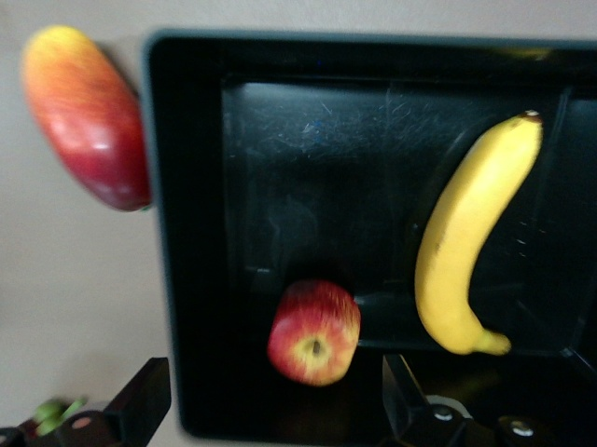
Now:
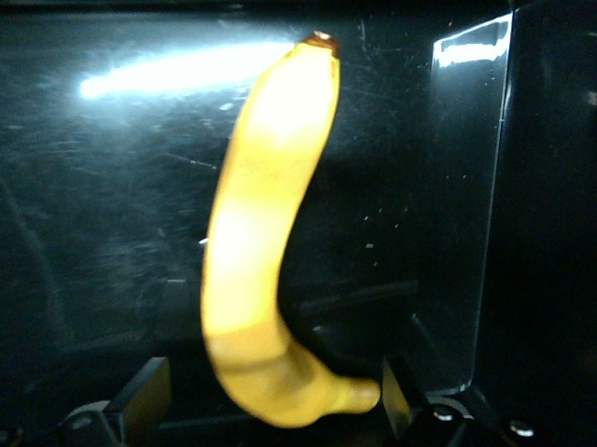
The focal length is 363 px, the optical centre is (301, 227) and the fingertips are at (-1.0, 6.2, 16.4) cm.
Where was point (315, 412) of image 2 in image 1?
[470, 347]
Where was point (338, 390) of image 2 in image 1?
[484, 336]
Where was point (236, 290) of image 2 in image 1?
[455, 257]
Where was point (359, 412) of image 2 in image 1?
[495, 354]
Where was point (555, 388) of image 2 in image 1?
out of view
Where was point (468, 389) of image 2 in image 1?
[566, 353]
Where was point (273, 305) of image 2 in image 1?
[470, 271]
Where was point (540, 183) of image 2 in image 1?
out of view
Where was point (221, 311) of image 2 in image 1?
[443, 268]
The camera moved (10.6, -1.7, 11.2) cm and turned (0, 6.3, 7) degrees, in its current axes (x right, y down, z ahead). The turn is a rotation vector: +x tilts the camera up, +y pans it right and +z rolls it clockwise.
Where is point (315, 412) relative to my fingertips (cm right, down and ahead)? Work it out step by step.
Match in image 1: (470, 347)
Lens distortion: small
Without the rotation = (470, 347) rotated by (0, -6.3, -7) degrees = (436, 323)
Shift in x = 436 - 315 = 121 px
Pixels from centre = 436 - 301 = 135 px
Depth = (focal length · move right - pixels from centre · move ahead) / shift = (363 · 10.6 - 135 · 11.2) / 121 = (3847.8 - 1512) / 121 = 2335.8 / 121 = 19.3 cm
Right of the camera = (x - centre x) · depth / focal length = (315 - 301) · 19.3 / 363 = 0.7 cm
Down from the camera = (y - centre y) · depth / focal length = (412 - 227) · 19.3 / 363 = 9.8 cm
Offset = (right, down, depth) - fingertips = (0.7, 9.8, 19.3) - (-1.0, 6.2, 16.4) = (1.7, 3.6, 2.9) cm
If I closed now, would that point be between the fingertips? no
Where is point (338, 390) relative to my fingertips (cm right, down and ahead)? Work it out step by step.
Match in image 1: (484, 336)
Lens distortion: small
Without the rotation = (484, 336) rotated by (0, -6.3, -7) degrees = (448, 311)
Shift in x = 448 - 338 = 110 px
Pixels from centre = 448 - 301 = 147 px
Depth = (focal length · move right - pixels from centre · move ahead) / shift = (363 · 10.6 - 147 · 11.2) / 110 = (3847.8 - 1646.4) / 110 = 2201.4 / 110 = 20.0 cm
Right of the camera = (x - centre x) · depth / focal length = (338 - 301) · 20.0 / 363 = 2.0 cm
Down from the camera = (y - centre y) · depth / focal length = (390 - 227) · 20.0 / 363 = 9.0 cm
Offset = (right, down, depth) - fingertips = (2.0, 9.0, 20.0) - (-1.0, 6.2, 16.4) = (3.0, 2.8, 3.6) cm
If I closed now, would that point be between the fingertips? no
